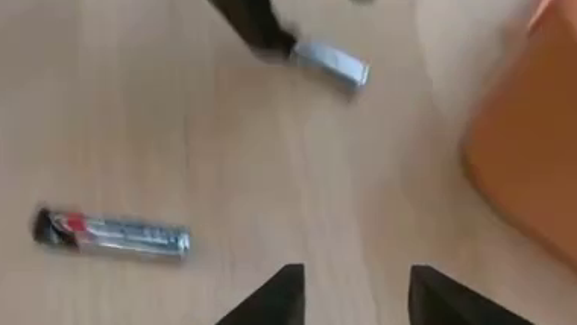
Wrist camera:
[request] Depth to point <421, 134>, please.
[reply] ~19.0 cm
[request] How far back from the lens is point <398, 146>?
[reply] ~18.5 cm
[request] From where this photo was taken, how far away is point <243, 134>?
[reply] ~17.0 cm
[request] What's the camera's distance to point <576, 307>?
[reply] ~17.3 cm
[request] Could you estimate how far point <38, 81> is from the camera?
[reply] ~16.0 cm
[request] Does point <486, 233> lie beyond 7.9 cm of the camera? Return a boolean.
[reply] true
